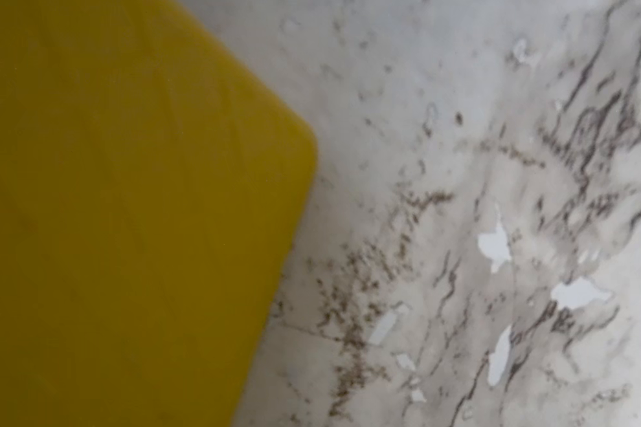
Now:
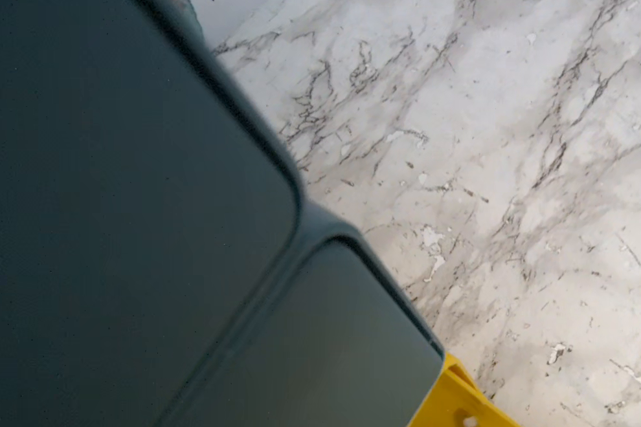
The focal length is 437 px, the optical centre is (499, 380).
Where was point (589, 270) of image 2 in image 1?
out of view
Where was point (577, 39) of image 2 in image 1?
out of view
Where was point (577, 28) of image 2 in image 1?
out of view
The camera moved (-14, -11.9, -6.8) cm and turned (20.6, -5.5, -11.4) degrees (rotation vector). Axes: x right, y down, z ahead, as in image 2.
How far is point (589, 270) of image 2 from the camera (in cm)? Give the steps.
Same point in image 1: out of view, so can't triangulate
Depth by eye ≈ 22.0 cm
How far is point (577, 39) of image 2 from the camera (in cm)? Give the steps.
Same point in image 1: out of view, so can't triangulate
Depth by eye ≈ 25.1 cm
